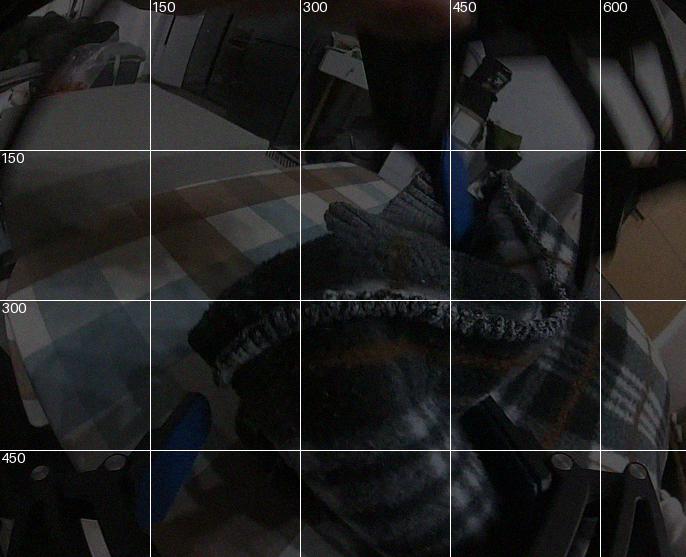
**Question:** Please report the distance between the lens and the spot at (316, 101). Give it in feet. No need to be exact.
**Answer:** 5 ft

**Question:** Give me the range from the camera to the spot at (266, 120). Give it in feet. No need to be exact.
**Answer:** 6 ft

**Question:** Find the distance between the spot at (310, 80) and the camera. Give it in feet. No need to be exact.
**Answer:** 5 ft

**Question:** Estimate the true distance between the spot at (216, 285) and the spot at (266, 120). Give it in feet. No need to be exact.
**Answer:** 6 ft

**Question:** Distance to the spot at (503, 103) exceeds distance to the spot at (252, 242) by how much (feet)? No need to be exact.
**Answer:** 4 ft

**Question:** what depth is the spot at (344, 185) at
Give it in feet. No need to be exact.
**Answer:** 2 ft

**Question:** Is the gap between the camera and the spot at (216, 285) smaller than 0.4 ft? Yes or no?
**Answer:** no

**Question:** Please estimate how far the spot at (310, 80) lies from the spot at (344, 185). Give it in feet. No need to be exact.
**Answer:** 5 ft

